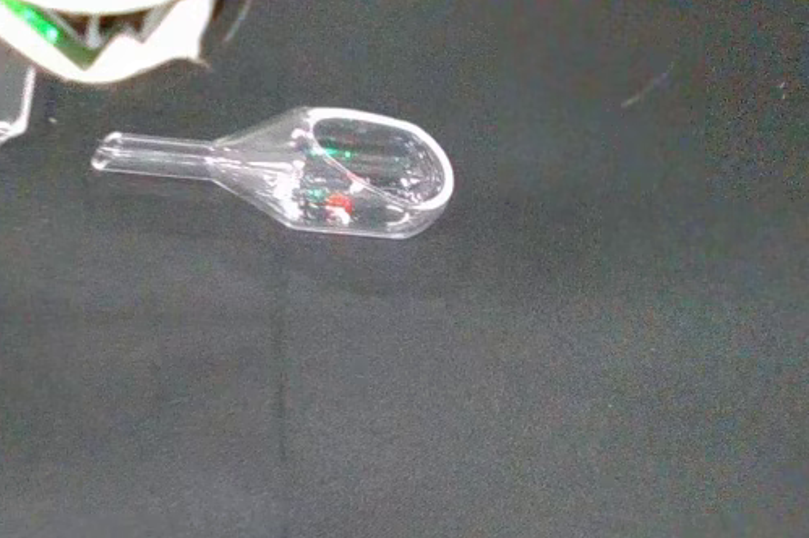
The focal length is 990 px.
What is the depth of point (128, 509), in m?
0.26
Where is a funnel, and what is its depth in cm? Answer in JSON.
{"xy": [346, 172], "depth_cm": 30.0}
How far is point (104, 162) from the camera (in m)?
0.32
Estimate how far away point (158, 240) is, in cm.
30.1
